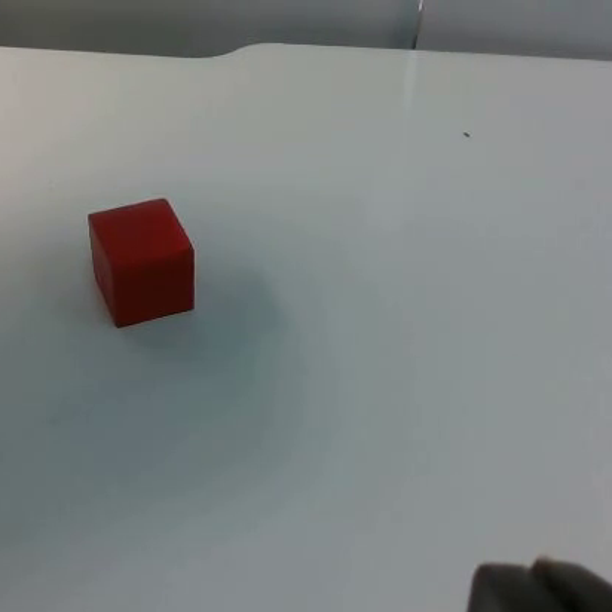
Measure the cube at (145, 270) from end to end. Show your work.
Physical span ≈ 6.7 cm
Opposite edges: (130, 206), (157, 317)
Apparent span = √((157 - 130)² + (317 - 206)²) = 114 px
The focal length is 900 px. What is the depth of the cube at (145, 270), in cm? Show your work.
Distance from the camera = focal length × physical span / apparent span = 900 × 6.7 / 114 = 52.9 cm
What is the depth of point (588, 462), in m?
0.468
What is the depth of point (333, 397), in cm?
49.9
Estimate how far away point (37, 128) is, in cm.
67.3
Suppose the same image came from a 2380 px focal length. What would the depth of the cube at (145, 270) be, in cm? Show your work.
Distance from the camera = focal length × physical span / apparent span = 2380 × 6.7 / 114 = 139.9 cm
